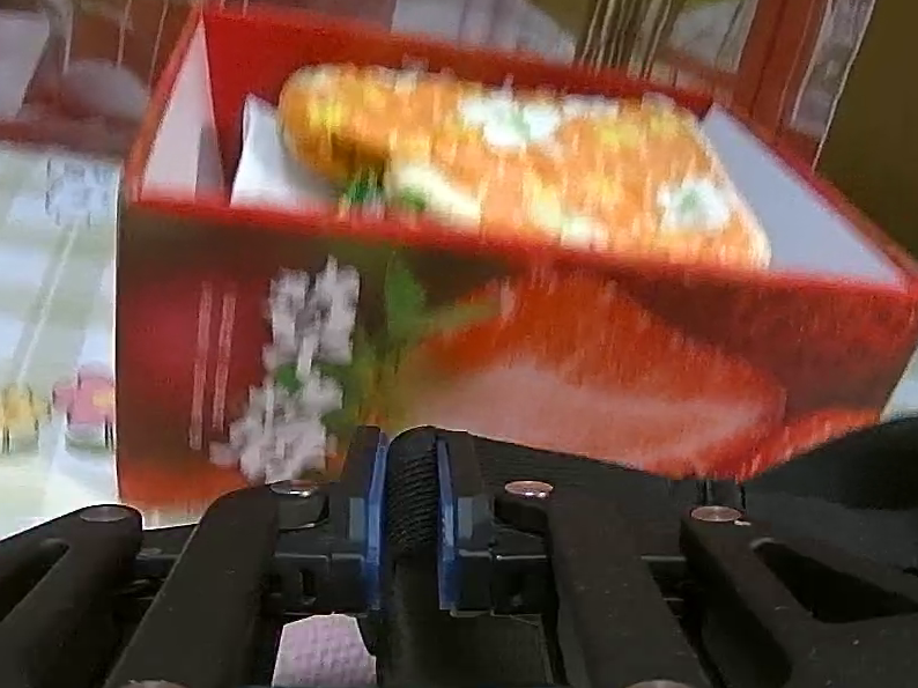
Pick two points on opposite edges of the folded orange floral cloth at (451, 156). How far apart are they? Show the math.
Actual size ≈ 19.3 cm
Edges: (283, 138), (736, 188)
Apparent size = √((736 - 283)² + (188 - 138)²) = 456 px
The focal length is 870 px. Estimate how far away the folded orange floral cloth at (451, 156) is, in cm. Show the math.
Distance from the camera = focal length × actual size / apparent size = 870 × 19.3 / 456 = 36.8 cm
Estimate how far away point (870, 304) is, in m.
0.288
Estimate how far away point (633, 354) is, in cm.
28.1
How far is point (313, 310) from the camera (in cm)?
26.0
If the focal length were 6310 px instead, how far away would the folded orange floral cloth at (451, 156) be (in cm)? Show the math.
Distance from the camera = focal length × actual size / apparent size = 6310 × 19.3 / 456 = 267.1 cm
